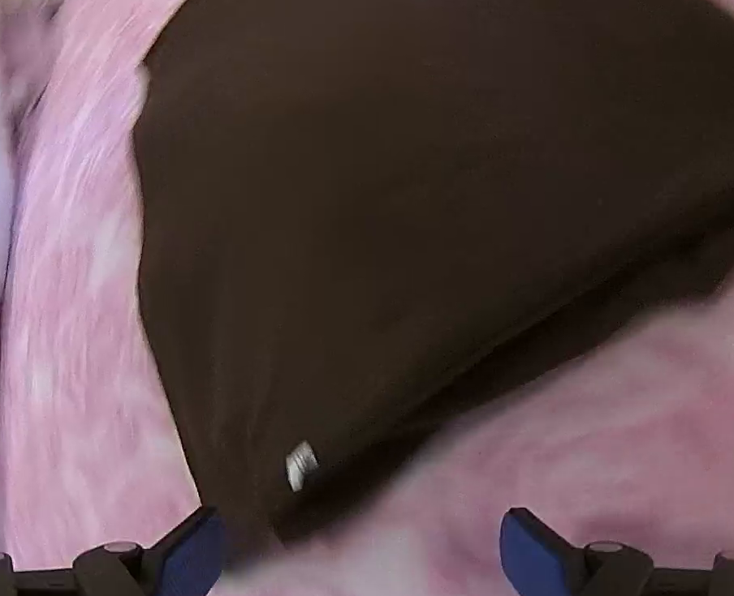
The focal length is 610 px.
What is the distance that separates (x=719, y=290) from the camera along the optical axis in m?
0.160

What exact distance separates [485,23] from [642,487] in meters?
0.197

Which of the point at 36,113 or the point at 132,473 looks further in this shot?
the point at 36,113

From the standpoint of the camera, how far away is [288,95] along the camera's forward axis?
30.9 centimetres

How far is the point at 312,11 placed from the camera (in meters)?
0.327

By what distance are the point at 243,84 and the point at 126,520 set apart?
0.268 metres

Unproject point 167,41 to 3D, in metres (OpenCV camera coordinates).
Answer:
(-0.168, -0.226, 0.467)

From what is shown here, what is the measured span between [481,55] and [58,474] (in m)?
0.385

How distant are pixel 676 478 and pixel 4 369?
611mm

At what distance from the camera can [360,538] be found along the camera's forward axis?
0.205 m

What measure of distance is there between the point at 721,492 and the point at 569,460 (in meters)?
0.049

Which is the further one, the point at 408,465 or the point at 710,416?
the point at 408,465

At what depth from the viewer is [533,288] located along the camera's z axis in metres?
0.191

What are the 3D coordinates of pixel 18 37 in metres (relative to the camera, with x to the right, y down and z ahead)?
(-0.684, -0.548, 0.978)

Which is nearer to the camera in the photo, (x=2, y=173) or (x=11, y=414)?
(x=11, y=414)

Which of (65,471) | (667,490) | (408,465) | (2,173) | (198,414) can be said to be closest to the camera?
(667,490)

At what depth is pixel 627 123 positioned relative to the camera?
18.7 cm

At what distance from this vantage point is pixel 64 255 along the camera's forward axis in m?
0.488

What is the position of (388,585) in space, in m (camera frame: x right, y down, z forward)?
(0.007, 0.099, 0.191)

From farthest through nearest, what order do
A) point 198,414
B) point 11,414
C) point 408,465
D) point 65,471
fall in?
point 11,414
point 65,471
point 198,414
point 408,465

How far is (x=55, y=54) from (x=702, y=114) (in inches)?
39.26

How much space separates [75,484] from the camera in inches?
14.38

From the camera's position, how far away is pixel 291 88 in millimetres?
310
